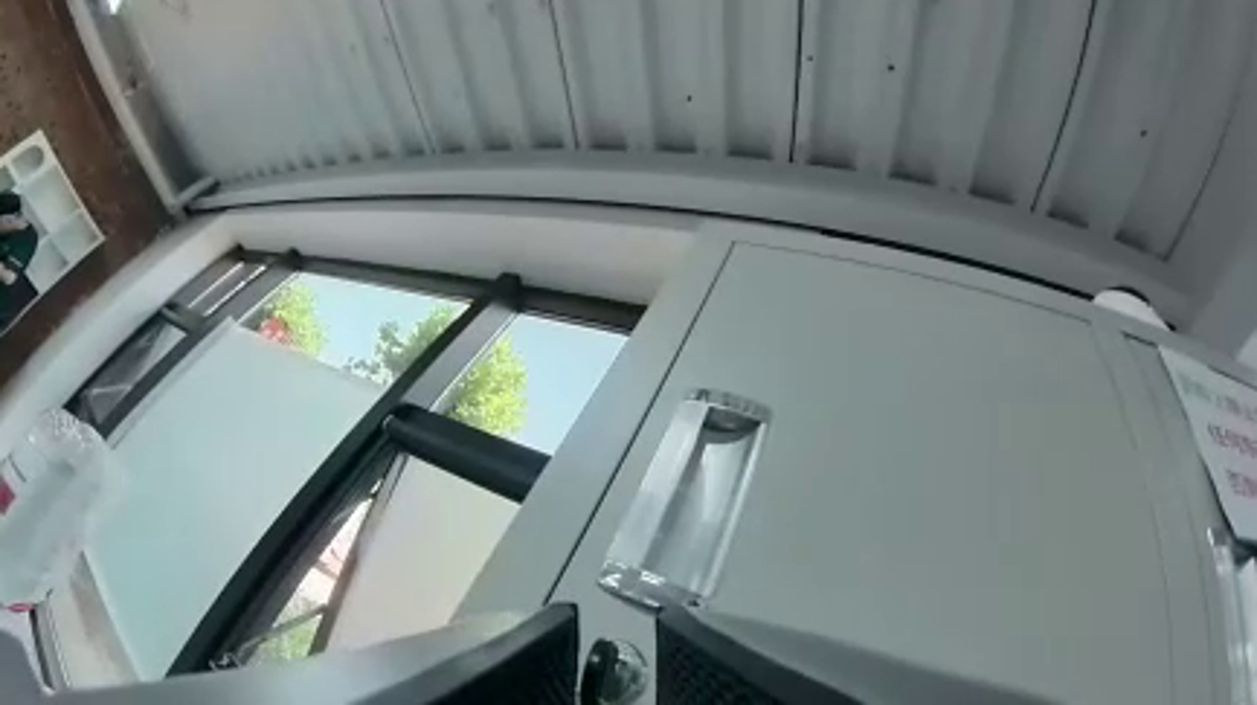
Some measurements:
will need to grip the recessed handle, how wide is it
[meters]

0.040

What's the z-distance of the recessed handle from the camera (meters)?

0.170

